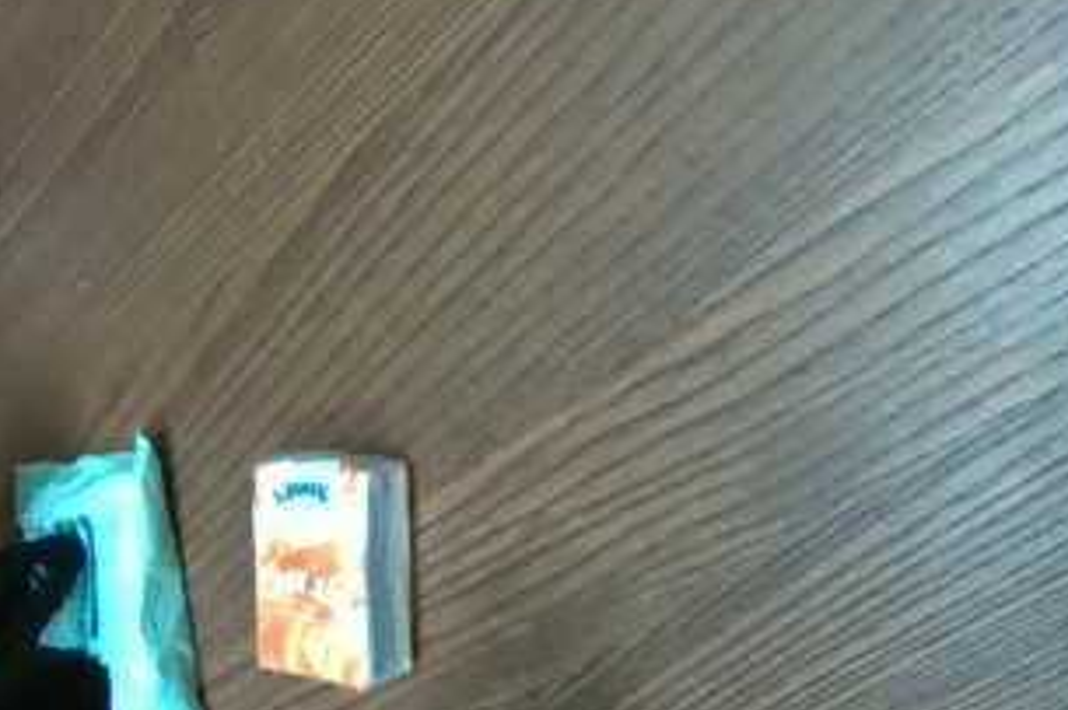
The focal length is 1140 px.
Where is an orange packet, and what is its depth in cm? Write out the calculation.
Location: (334, 620)
Endpoints: (329, 455), (335, 679)
Span in pixels = √((335 − 329)² + (679 − 455)²) = 224 px
True span ≈ 7.6 cm
Distance from the camera = focal length × true span / span in pixels = 1140 × 7.6 / 224 = 38.7 cm
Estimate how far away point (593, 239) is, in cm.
35.9
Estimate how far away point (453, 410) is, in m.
0.388
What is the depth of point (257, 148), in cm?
42.9
